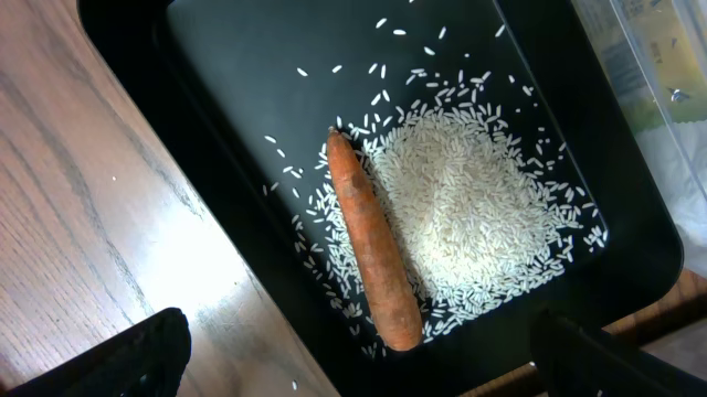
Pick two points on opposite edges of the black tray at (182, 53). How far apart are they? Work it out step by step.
True span ~ 18.8 cm
Edge pixels: (220, 221), (589, 45)
Apparent span = sqrt((589 - 220)**2 + (221 - 45)**2) = 409 px
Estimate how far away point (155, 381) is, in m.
0.084
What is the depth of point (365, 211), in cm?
19.4
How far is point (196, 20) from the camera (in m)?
0.195
